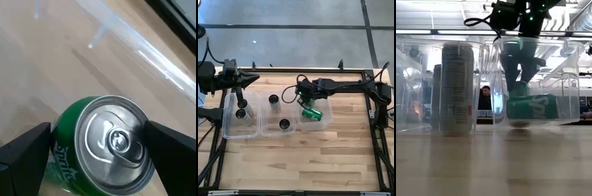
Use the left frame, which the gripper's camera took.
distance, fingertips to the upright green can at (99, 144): 1.7 cm.
